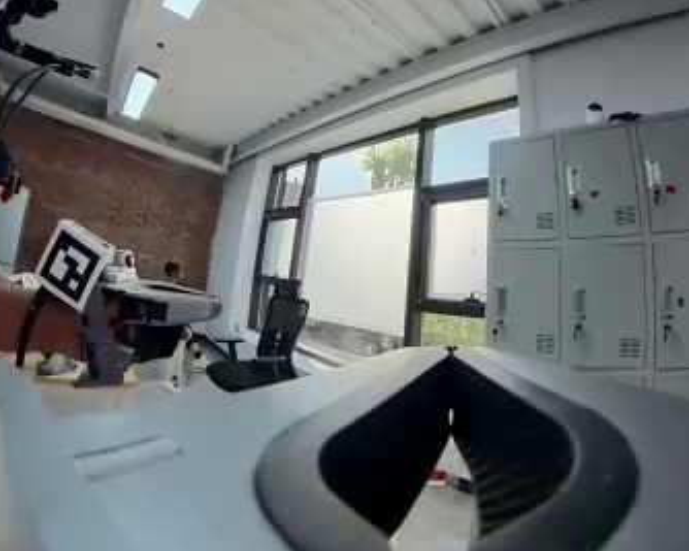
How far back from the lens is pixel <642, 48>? 0.83 m
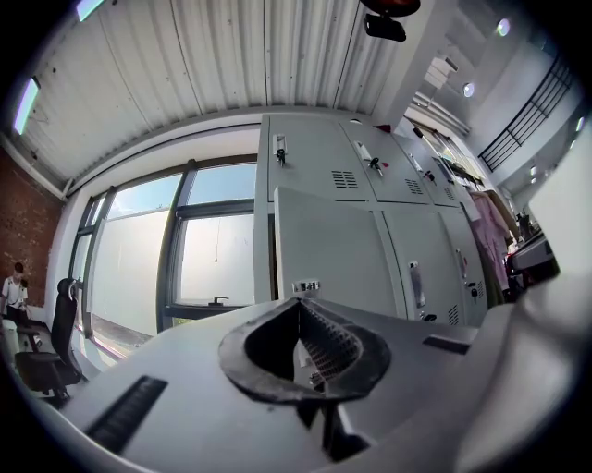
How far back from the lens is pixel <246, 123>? 1.12 m
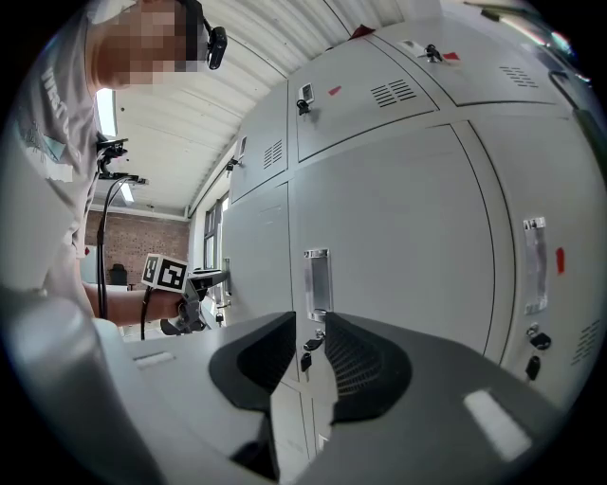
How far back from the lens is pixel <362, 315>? 0.17 m
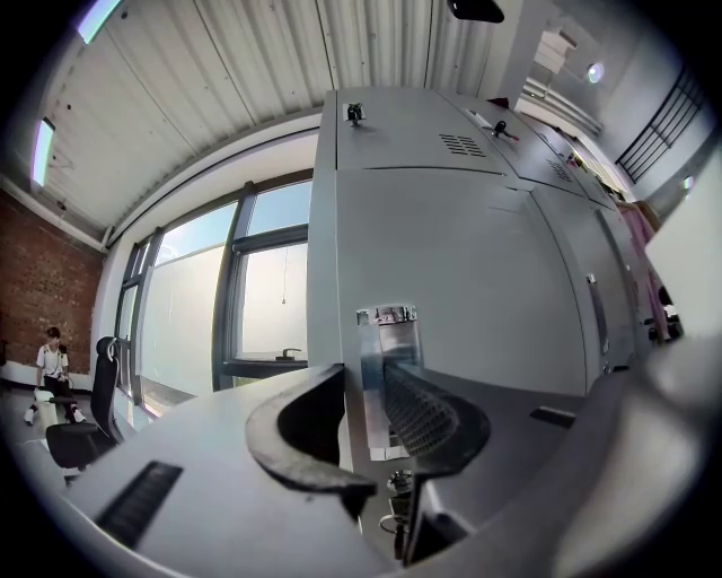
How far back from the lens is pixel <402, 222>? 0.14 m
